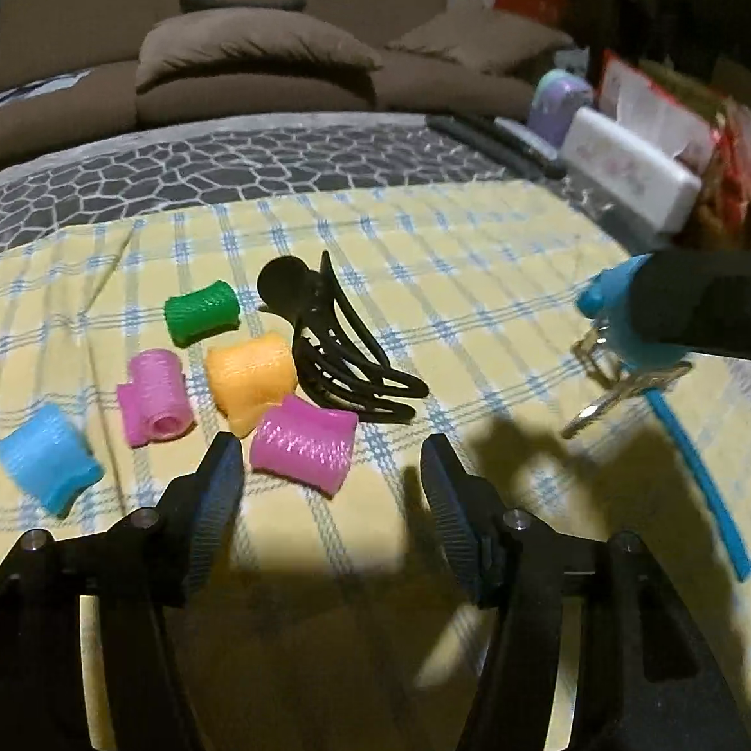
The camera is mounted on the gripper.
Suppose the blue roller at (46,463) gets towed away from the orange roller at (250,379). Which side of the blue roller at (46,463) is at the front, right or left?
left
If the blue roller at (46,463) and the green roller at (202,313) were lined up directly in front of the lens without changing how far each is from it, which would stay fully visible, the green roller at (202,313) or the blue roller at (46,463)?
the blue roller
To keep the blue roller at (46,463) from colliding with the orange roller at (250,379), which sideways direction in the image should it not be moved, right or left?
right
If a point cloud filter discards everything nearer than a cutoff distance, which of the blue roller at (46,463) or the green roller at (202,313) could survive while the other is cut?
the green roller
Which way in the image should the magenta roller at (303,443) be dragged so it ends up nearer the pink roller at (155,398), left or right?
left
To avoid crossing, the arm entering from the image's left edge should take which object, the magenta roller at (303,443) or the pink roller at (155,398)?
the pink roller
